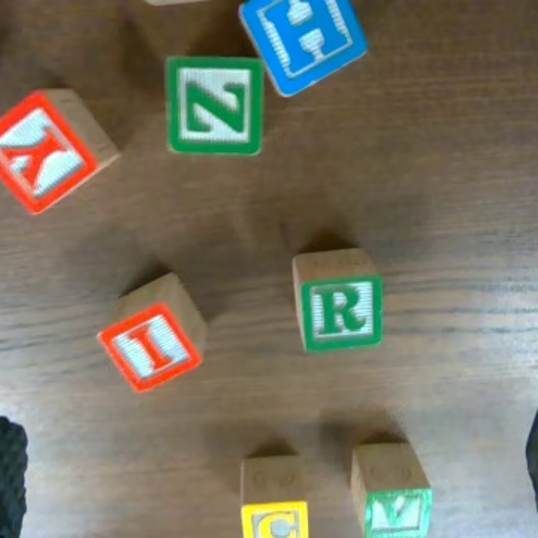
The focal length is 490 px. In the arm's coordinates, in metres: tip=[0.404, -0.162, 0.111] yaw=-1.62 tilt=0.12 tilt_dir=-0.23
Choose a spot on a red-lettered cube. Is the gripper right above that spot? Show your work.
Red-lettered cube: pixel (153, 341)
Going straight down, the gripper lands at: (254, 259)
Error right in the image ≈ -0.039 m
Error up in the image ≈ -0.023 m
Image right, in the arm's axes = (cos(yaw), sin(yaw)) = (cos(-1.62), sin(-1.62)) = (-0.049, -0.999)
Image up, in the arm's axes = (-sin(yaw), cos(yaw)) = (0.999, -0.049)
Move = error right × image right + error up × image up = -0.039 × (-0.049, -0.999) + (-0.023) × (0.999, -0.049) = (-0.021, 0.040) m
New position = tip + move = (0.404, -0.162) + (-0.021, 0.040) = (0.383, -0.122) m
Distance to move = √((-0.021)² + 0.040²) = 0.045 m
Lined up (within 0.02 m)? 0.045 ≥ 0.02, so no
